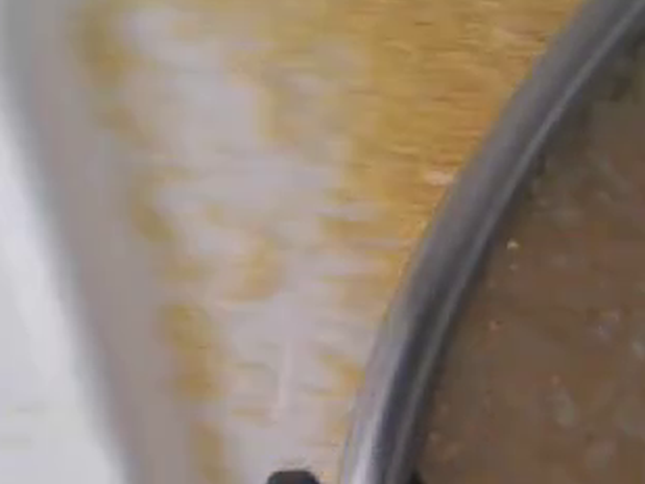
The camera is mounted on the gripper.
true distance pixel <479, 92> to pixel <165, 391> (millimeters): 78
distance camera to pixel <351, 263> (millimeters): 185
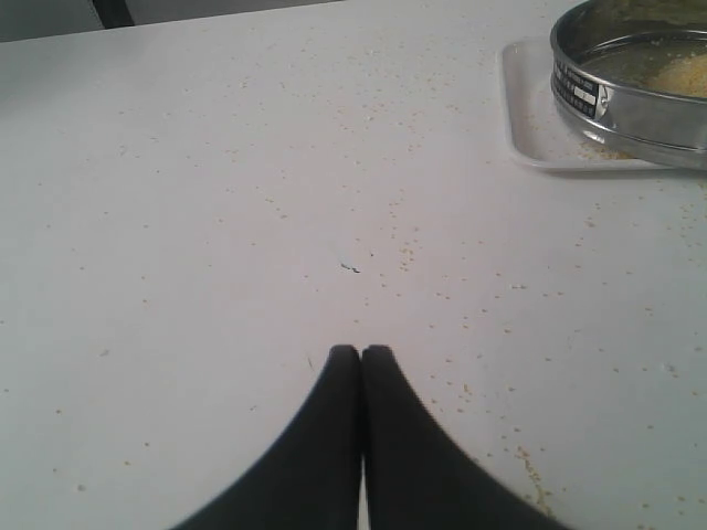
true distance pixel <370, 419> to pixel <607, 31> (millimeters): 468
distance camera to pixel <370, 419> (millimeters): 87
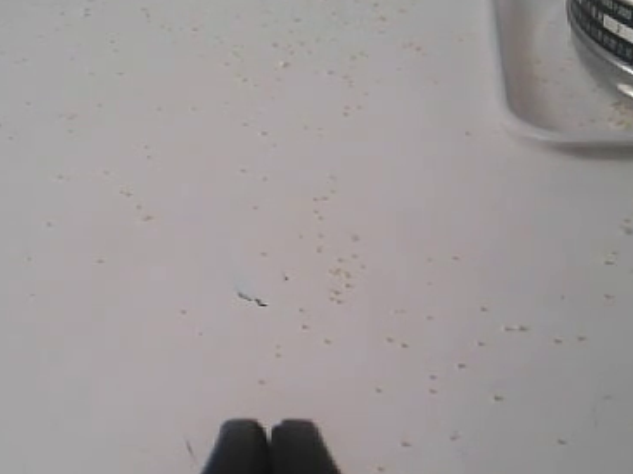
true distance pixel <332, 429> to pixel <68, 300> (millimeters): 124
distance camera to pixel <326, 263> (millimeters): 341
